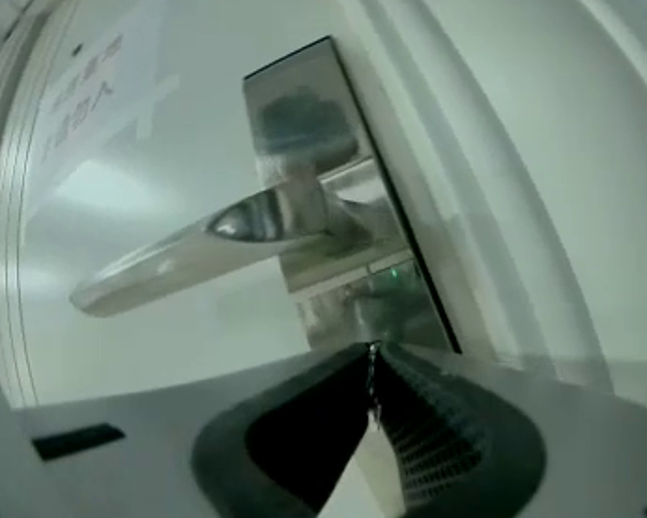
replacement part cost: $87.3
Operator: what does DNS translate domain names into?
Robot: IP addresses
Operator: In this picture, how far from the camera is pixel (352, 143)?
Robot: around 14.0 cm
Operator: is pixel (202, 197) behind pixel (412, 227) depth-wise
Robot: yes
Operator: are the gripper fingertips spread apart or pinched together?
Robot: pinched together
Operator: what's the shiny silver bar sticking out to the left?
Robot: a door handle
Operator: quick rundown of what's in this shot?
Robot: A gripper with dark fingers is up close to a pale door that has a silver lever handle on a shiny metal plate.
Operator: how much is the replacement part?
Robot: $87.3
